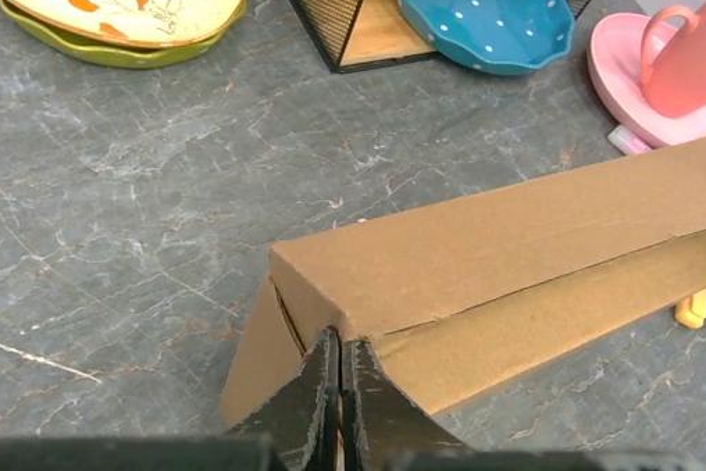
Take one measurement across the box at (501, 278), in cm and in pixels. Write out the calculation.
Actual size ≈ 6.6 cm
Edge pixels: (481, 195), (524, 372)
Size in the image = √((524 - 481)² + (372 - 195)²) = 182 px
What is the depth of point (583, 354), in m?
0.421
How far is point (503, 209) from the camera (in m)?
0.198
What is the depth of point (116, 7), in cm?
40.7
